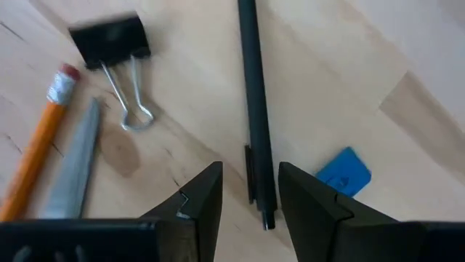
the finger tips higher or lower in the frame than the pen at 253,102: lower
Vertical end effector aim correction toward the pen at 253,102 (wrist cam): up
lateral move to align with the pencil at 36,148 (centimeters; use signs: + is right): -10.2
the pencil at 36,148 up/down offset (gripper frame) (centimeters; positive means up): 1.1
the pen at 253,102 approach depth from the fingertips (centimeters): 2.3
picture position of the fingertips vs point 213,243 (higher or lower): higher
